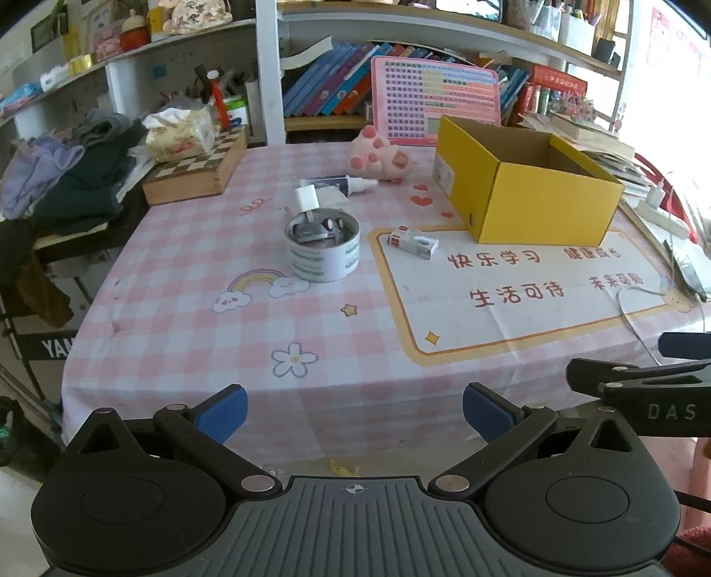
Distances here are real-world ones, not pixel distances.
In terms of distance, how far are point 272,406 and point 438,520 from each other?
0.245 metres

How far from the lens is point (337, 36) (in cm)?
68.1

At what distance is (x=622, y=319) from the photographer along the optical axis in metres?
0.325

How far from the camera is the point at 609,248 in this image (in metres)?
0.435

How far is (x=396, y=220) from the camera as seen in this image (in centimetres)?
44.1

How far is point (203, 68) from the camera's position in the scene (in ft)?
1.907

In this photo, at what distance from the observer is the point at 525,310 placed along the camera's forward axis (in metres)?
0.331

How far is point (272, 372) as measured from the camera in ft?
0.901

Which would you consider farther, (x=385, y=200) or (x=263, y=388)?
(x=385, y=200)

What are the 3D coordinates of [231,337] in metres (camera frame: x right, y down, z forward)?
(-0.119, 0.029, 0.299)

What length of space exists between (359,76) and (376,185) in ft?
1.189

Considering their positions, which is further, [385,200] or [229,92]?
[229,92]

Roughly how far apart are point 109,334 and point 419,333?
33.2 cm

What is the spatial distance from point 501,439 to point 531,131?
2.014ft

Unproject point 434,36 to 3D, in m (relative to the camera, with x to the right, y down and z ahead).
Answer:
(0.217, -0.755, 0.679)

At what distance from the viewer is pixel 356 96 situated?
672 mm

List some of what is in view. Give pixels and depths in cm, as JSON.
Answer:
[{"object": "white charger block", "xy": [309, 198], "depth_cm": 35.9}, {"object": "white tube", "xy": [340, 184], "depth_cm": 46.2}, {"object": "pink plush paw", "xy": [375, 159], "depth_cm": 48.4}, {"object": "open yellow cardboard box", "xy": [538, 200], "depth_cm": 36.3}, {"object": "wooden chessboard box", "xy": [196, 171], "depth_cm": 46.6}]

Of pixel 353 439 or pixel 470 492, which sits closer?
pixel 470 492
